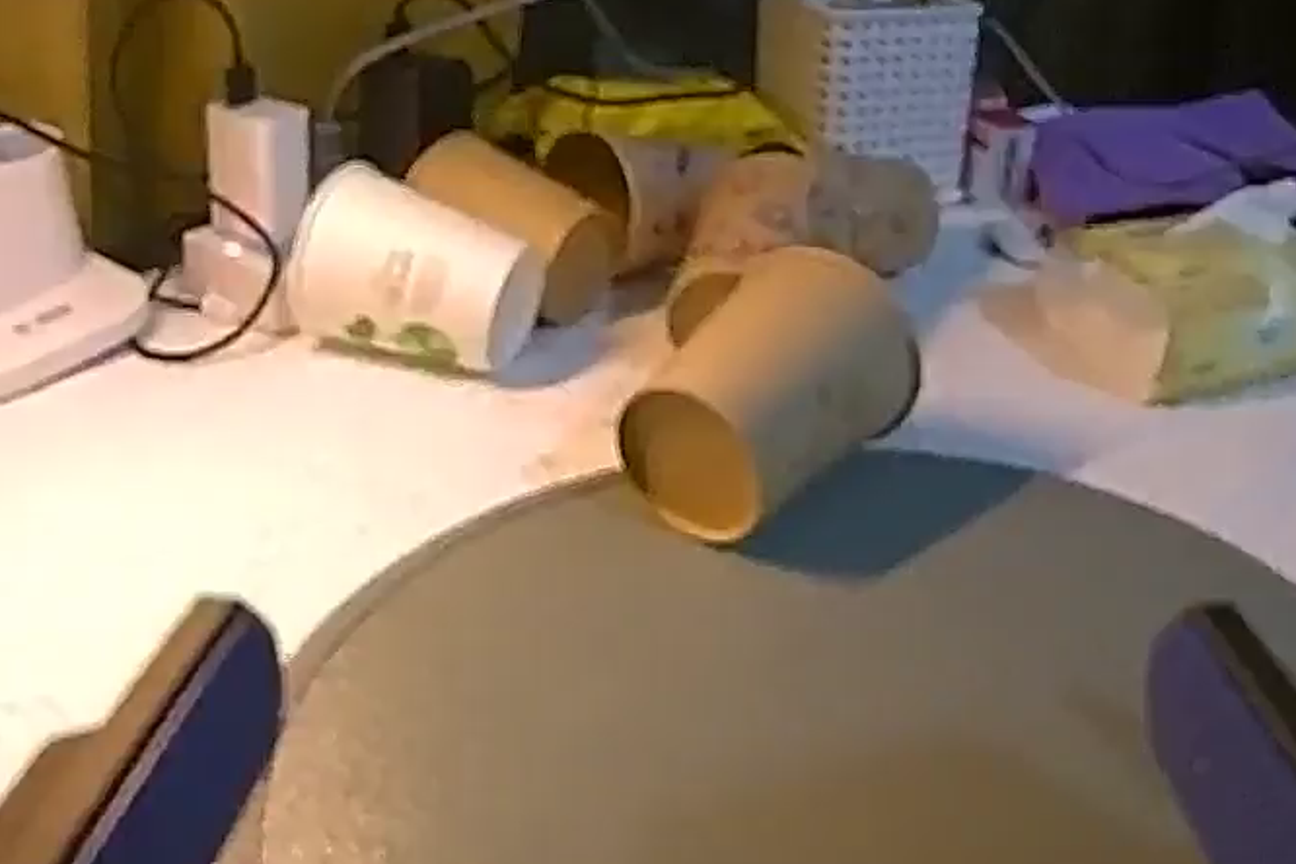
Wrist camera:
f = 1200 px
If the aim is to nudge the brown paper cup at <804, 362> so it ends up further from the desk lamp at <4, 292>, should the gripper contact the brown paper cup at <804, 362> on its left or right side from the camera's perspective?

left

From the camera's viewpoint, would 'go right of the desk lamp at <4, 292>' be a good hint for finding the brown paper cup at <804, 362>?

yes

